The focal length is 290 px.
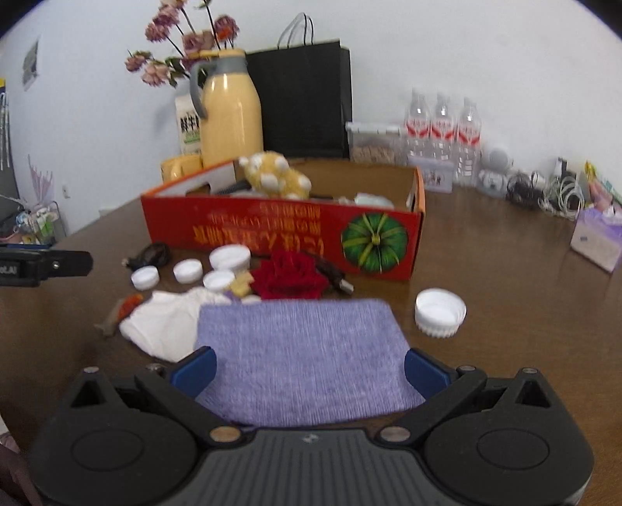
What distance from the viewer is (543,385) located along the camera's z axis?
64 mm

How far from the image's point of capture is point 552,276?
26.7 centimetres

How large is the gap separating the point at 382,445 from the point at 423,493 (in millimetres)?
17

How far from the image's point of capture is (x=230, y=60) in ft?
1.479

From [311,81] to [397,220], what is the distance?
0.498 m

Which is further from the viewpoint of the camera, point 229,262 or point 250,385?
point 229,262

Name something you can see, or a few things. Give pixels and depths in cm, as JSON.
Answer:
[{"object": "white crumpled cloth", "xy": [163, 331], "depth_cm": 19.7}, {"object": "purple knitted cloth", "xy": [307, 358], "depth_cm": 18.3}, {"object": "yellow plush toy", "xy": [278, 175], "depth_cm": 35.0}, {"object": "red fabric rose", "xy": [290, 278], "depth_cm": 22.2}, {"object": "open red cardboard box", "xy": [272, 234], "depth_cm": 27.6}]

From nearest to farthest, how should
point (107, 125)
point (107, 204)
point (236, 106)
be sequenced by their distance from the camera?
point (236, 106), point (107, 125), point (107, 204)

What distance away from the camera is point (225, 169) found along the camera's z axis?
47.0 centimetres

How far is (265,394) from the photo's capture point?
0.158 m

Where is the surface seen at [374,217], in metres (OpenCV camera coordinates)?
(0.053, -0.053, 0.234)

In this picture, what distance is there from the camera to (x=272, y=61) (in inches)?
20.89

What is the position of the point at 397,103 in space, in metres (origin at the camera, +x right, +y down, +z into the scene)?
(0.209, -0.434, 0.589)

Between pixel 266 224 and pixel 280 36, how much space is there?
0.663m

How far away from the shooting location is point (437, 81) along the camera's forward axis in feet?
1.713

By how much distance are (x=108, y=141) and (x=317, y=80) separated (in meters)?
0.982

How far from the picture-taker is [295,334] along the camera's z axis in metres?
0.195

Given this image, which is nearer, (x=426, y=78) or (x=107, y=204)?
(x=426, y=78)
